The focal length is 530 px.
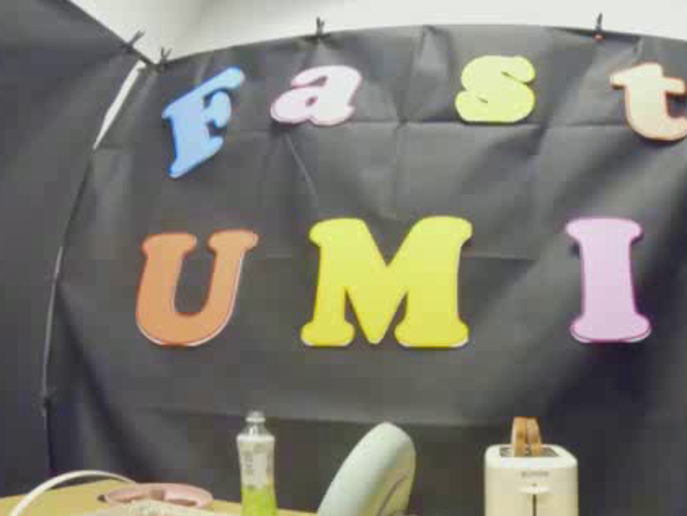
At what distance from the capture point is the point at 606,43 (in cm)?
121.1

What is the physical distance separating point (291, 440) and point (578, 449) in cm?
58.0

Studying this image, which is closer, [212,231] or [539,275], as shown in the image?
[539,275]

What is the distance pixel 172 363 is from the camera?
1.166m

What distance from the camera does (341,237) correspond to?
1.161 metres

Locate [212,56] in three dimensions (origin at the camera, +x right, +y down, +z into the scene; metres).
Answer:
(-0.498, -0.746, 1.549)

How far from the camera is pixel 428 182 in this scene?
1.157 metres

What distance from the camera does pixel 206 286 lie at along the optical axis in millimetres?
1215

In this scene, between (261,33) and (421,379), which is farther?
(261,33)

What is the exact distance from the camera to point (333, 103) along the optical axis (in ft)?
4.312

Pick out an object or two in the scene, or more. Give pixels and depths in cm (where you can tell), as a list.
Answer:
- green dish-soap bottle (257, 466): 76.8 cm
- pale green plate (359, 511)
- pink dish (157, 492): 90.3 cm
- white toaster (531, 502): 54.2 cm

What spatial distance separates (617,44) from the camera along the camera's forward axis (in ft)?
3.945

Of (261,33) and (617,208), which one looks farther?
(261,33)

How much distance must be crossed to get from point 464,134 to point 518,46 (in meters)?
0.368

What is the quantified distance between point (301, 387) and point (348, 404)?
0.363 ft

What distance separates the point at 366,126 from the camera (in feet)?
4.141

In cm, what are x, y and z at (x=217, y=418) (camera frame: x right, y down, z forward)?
(-29.8, 36.8, 108.5)

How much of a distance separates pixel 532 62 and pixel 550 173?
1.314 feet
